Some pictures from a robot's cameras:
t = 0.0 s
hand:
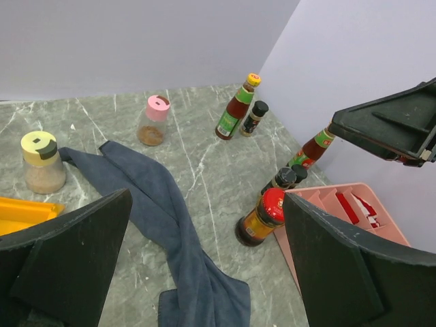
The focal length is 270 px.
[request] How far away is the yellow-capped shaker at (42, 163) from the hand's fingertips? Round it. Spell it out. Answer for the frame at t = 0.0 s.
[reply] Fifteen inches.
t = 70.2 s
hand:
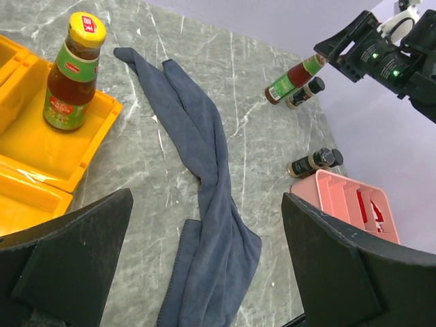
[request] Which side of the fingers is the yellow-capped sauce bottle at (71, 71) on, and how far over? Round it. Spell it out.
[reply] Left six inches.
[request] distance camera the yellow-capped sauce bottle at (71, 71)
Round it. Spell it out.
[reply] Eleven inches.
